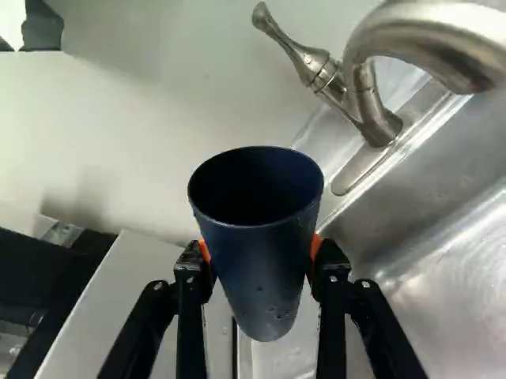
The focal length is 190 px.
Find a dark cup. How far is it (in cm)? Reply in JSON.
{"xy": [255, 195], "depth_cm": 13.7}
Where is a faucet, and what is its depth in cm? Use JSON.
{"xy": [452, 39], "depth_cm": 8.5}
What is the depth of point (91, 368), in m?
0.268
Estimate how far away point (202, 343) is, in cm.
8.9
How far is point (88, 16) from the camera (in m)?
0.276
